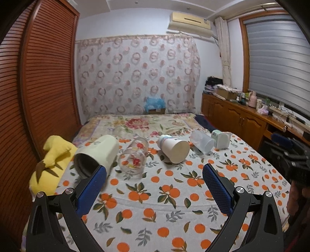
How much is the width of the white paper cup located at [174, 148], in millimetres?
I'd say 59 mm.
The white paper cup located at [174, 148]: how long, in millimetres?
around 97 mm
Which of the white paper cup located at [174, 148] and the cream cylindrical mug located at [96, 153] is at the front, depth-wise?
Should be the cream cylindrical mug.
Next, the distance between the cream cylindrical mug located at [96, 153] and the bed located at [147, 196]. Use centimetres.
It comes to 14.4 cm.
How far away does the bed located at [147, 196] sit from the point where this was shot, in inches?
Approximately 9.1 in.
